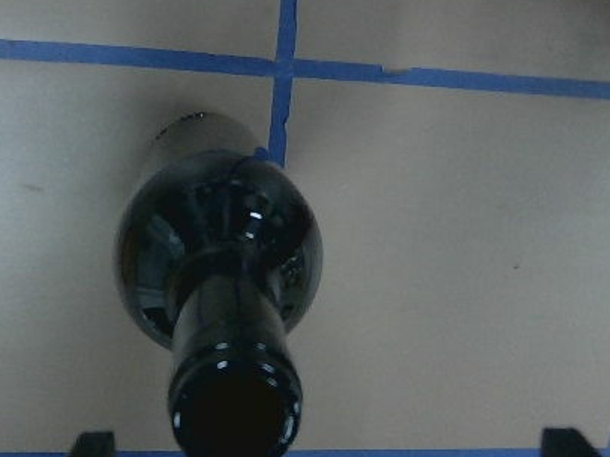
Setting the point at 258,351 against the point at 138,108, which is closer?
the point at 258,351

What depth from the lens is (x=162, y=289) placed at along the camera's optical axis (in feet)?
0.696

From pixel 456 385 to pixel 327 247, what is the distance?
126mm

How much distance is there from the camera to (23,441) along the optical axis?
0.406 m

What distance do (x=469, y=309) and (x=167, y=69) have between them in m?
0.229

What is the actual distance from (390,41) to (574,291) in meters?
0.195

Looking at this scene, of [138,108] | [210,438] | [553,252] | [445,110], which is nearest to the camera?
[210,438]

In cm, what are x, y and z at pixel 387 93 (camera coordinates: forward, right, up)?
(38.2, 4.5, 7.5)

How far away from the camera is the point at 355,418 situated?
0.438 m

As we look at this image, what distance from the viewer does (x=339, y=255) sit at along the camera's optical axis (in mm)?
405

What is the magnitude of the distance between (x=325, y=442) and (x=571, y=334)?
0.551 feet

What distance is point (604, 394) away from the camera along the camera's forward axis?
0.463 meters

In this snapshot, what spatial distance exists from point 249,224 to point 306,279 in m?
0.031

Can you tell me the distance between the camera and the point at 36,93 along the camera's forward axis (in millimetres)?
351

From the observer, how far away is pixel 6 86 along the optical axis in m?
0.347

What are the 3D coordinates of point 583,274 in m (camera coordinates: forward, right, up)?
(0.435, 0.170, -0.028)

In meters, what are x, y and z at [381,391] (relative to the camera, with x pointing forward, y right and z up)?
(0.436, 0.047, -0.100)

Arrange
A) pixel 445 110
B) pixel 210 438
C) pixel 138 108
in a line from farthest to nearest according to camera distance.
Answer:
pixel 445 110 > pixel 138 108 > pixel 210 438

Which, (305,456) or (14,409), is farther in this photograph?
(305,456)

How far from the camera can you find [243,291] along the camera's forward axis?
0.175 metres

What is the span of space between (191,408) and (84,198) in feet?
0.839

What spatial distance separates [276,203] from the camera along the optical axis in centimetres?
22.3

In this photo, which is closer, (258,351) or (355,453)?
(258,351)
